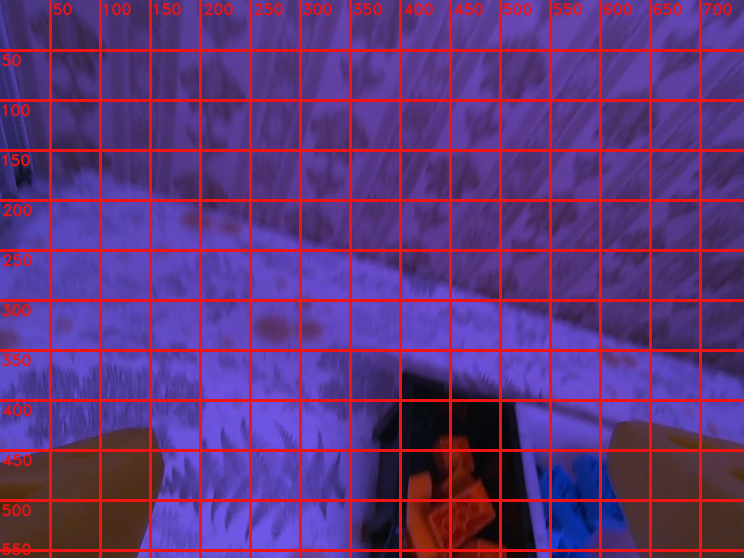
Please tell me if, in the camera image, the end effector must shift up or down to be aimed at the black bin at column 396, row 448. down
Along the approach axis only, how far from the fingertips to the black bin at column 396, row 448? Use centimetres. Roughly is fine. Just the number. 21
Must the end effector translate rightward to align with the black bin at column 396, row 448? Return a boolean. true
